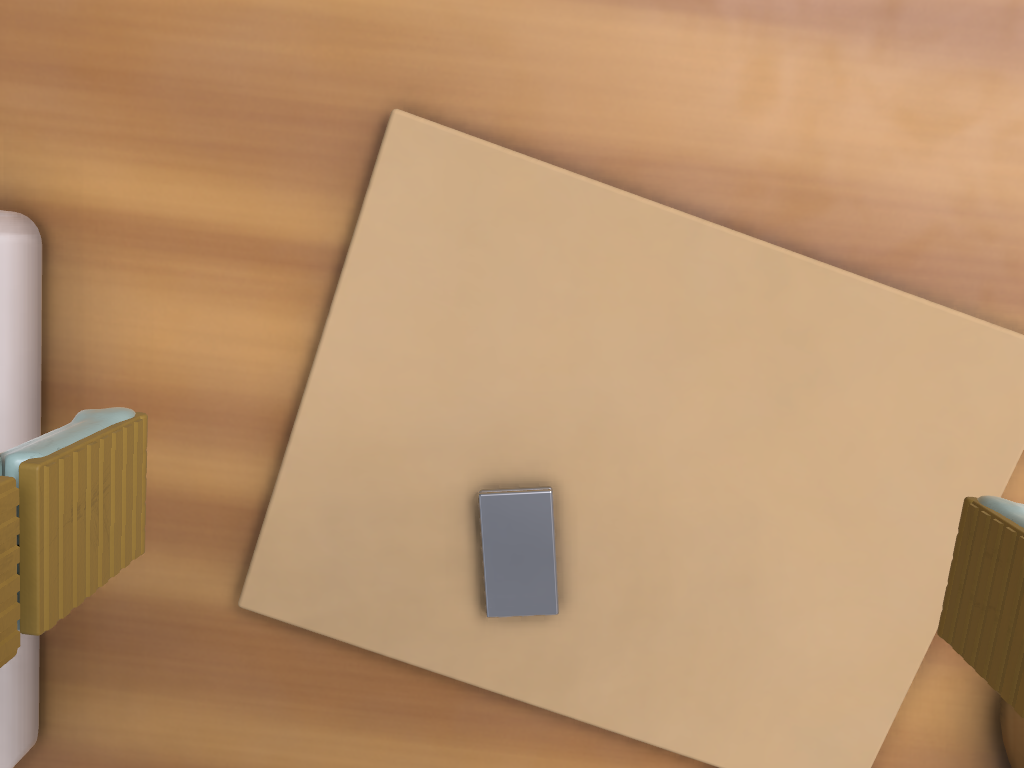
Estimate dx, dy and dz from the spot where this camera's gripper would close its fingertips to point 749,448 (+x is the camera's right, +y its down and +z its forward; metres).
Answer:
(0.081, -0.007, 0.137)

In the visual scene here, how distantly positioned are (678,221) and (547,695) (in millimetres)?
190

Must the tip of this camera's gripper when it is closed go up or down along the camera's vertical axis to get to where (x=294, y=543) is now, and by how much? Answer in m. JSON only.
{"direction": "down", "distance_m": 0.031}

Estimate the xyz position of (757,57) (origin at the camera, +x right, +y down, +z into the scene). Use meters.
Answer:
(0.086, -0.115, 0.316)

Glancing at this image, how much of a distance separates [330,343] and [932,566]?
0.24 m

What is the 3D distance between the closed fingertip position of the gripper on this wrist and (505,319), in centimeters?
14.1

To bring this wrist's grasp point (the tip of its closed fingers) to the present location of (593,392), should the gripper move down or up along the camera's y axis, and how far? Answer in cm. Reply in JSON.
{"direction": "up", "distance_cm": 2.7}

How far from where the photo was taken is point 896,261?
1.076 ft

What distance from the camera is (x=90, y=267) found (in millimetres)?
335

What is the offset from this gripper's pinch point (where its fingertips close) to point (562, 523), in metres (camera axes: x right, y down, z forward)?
(0.012, 0.023, 0.144)

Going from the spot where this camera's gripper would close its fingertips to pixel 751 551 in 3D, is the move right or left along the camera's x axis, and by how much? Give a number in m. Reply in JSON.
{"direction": "right", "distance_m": 0.084}

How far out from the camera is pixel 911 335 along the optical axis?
32.5cm

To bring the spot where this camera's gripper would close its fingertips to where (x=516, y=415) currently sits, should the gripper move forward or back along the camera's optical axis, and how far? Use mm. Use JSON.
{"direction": "forward", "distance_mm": 136}

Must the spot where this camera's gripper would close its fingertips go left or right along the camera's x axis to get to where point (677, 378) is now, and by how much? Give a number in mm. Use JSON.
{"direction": "right", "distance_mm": 53}

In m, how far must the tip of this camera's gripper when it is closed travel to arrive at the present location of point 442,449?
0.14

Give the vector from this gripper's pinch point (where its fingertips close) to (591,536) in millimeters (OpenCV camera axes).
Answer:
(23, 28, 145)

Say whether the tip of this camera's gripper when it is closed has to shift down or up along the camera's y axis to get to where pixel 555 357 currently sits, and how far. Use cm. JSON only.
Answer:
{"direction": "up", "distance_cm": 4.0}

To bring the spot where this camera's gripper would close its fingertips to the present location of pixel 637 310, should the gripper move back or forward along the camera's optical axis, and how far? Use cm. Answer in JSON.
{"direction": "forward", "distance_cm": 12.8}

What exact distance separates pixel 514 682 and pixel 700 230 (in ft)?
0.62

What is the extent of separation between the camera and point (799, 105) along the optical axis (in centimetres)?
31.9
